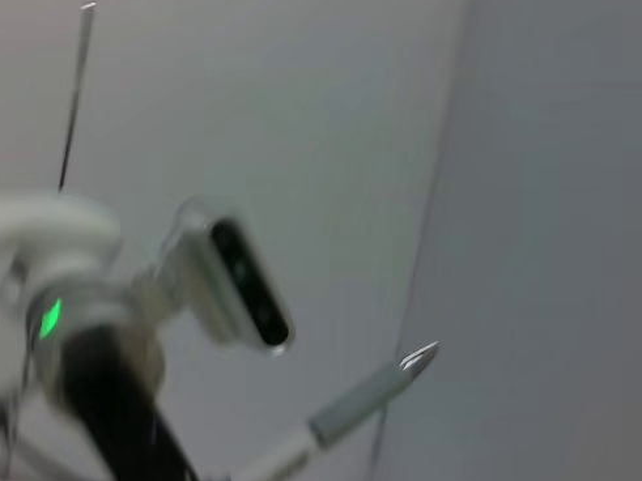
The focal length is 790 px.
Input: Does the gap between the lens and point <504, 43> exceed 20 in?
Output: Yes.
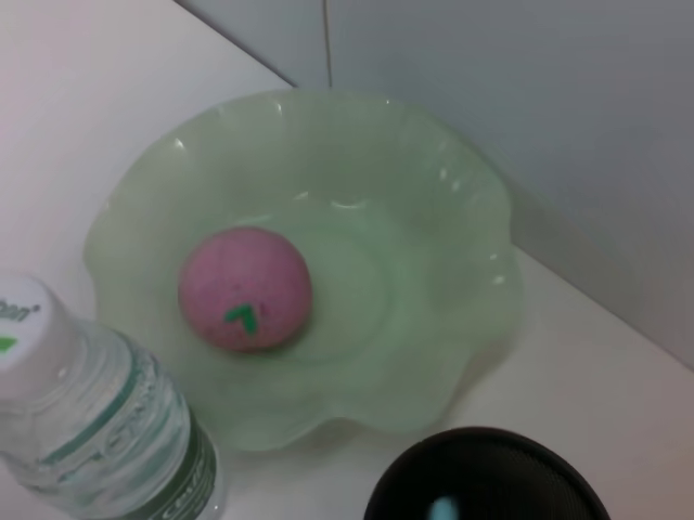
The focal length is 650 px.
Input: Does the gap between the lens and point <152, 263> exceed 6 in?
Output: Yes.
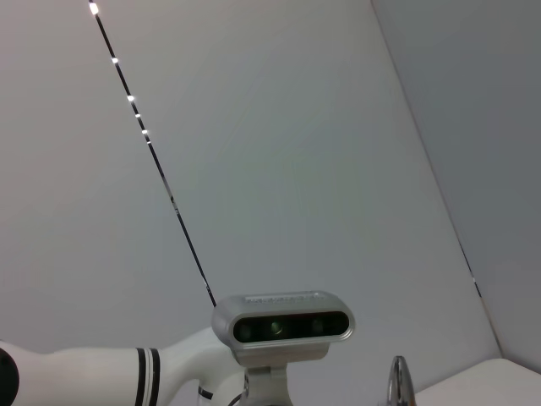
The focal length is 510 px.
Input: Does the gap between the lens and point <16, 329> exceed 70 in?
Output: No.
